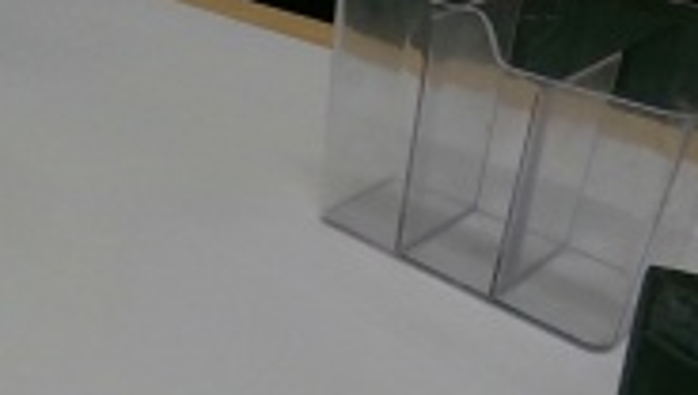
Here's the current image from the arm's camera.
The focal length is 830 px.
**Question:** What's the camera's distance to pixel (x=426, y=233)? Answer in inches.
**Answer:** Depth: 12.7 in.

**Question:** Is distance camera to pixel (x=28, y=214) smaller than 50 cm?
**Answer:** yes

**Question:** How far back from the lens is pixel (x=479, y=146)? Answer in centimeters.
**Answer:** 29.6 cm.

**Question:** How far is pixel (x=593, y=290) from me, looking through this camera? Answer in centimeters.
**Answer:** About 28.9 cm.

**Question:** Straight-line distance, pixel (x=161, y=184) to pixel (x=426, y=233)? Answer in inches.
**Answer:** Somewhere around 5.0 in.

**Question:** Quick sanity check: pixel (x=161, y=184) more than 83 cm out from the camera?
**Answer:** no

